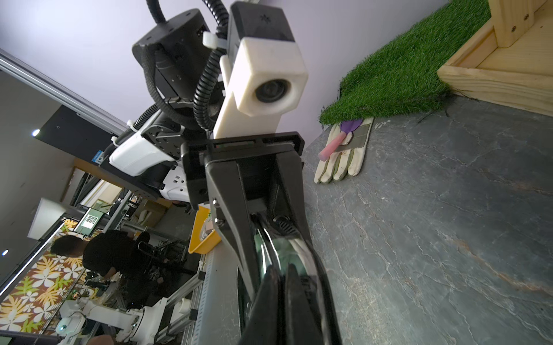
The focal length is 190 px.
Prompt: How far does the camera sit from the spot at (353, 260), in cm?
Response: 36.3 cm

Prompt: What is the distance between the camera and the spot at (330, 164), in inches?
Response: 20.8 in

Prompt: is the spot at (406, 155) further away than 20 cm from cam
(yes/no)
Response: Yes

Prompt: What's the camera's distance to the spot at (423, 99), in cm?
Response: 38.0 cm

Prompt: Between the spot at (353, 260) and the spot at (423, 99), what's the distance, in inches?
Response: 12.6 in

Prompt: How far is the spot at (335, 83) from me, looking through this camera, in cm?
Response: 61.6 cm

